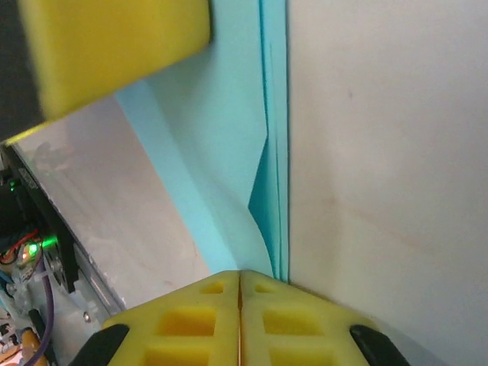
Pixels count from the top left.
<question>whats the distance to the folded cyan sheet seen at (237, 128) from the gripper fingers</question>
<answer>4.3 cm</answer>
